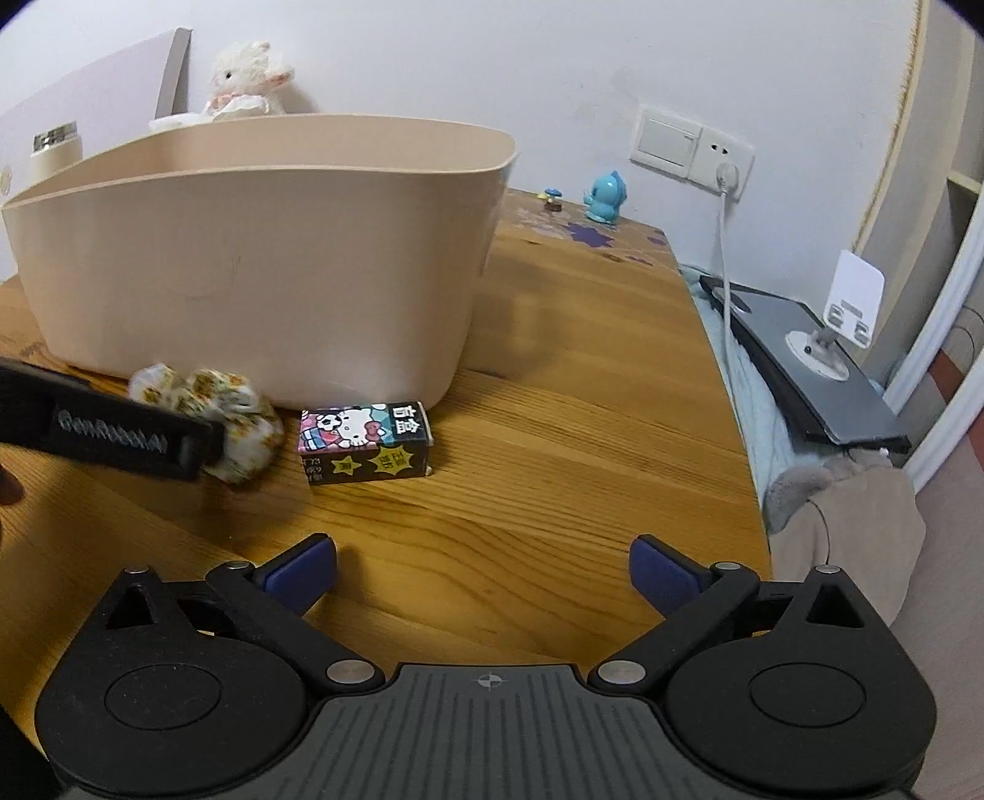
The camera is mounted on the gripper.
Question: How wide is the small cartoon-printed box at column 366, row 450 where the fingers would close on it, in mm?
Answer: It's about 31 mm across.

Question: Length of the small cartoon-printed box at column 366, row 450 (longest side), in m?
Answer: I'd guess 0.053 m.

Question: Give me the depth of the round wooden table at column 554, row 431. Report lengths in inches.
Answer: I'd estimate 9.0 in.

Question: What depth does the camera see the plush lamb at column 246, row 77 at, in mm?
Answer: Somewhere near 436 mm.

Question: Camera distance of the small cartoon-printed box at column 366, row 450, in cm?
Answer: Looks like 17.2 cm.

